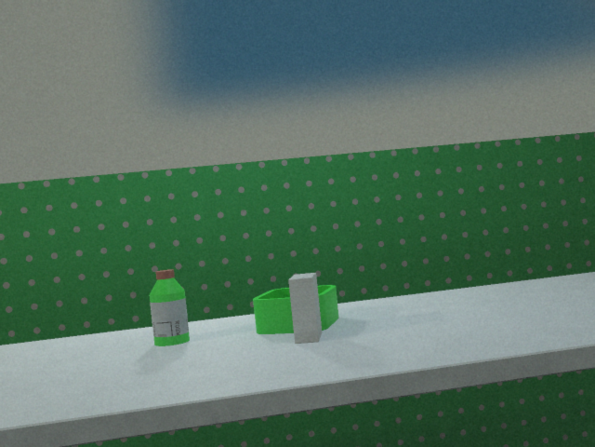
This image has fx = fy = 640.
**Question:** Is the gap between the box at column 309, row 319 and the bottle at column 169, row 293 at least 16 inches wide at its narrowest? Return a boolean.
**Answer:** False

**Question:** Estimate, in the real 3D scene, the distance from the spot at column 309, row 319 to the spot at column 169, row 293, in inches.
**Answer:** 10

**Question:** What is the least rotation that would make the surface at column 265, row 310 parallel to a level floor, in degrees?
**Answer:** 90

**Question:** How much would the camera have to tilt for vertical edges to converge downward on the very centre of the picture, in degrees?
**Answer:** 89

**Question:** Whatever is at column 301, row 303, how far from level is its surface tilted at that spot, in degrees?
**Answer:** 90

